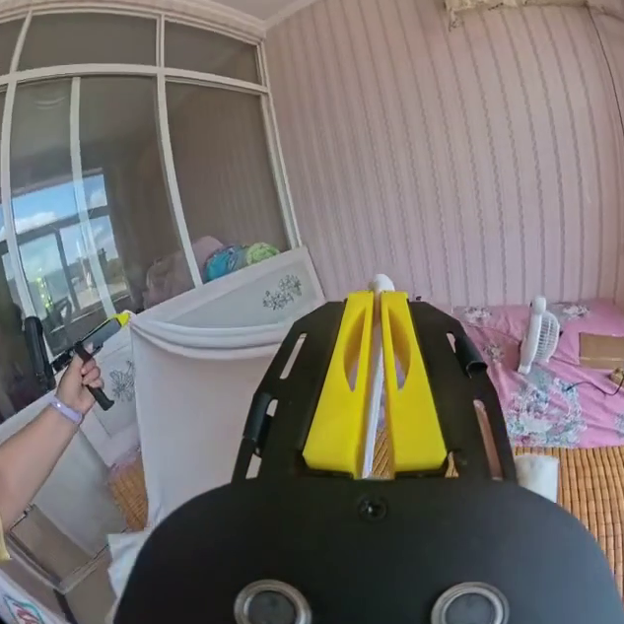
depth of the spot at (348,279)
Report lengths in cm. 219.4
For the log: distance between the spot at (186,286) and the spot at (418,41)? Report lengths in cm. 213.1
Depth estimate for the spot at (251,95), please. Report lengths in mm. 1814
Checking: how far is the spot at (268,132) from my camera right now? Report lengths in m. 1.961
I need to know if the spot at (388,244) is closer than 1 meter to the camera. no
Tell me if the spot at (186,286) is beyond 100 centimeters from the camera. yes
